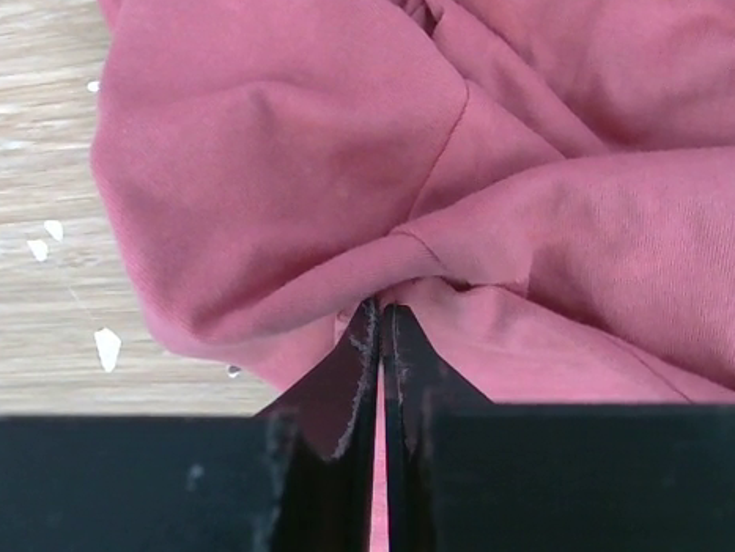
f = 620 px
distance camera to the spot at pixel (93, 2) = 188 millimeters
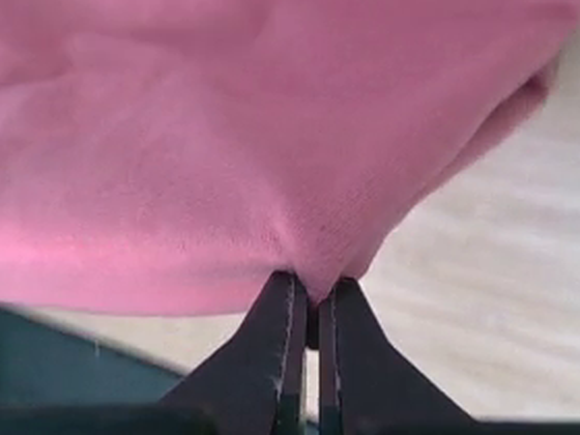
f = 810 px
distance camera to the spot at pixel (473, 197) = 287 millimeters
